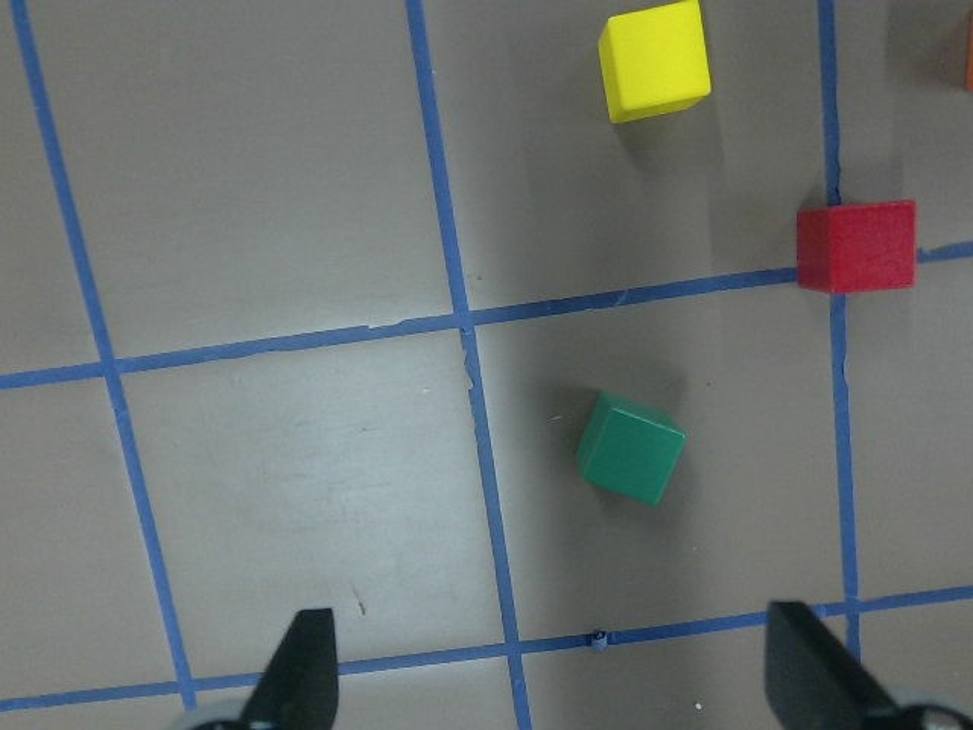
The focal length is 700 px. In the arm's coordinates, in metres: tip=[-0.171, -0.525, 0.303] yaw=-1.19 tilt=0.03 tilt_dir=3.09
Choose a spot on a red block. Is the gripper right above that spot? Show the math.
Red block: at (853, 247)
Where the gripper would land: (517, 390)
Offset right in the picture ≈ 0.191 m
Offset up in the picture ≈ 0.089 m
Picture right, in the arm's axes = (cos(yaw), sin(yaw)) = (cos(-1.19), sin(-1.19)) = (0.372, -0.928)
Picture up, in the arm's axes = (-sin(yaw), cos(yaw)) = (0.928, 0.372)
Move = offset right * picture right + offset up * picture up = 0.191 * (0.372, -0.928) + 0.089 * (0.928, 0.372) = (0.154, -0.144) m
New position = tip + move = (-0.171, -0.525) + (0.154, -0.144) = (-0.017, -0.669) m
Length of the move = sqrt(0.154^2 + (-0.144)^2) = 0.211 m
Lined up (within 0.02 m)? 0.211 >= 0.02, so no
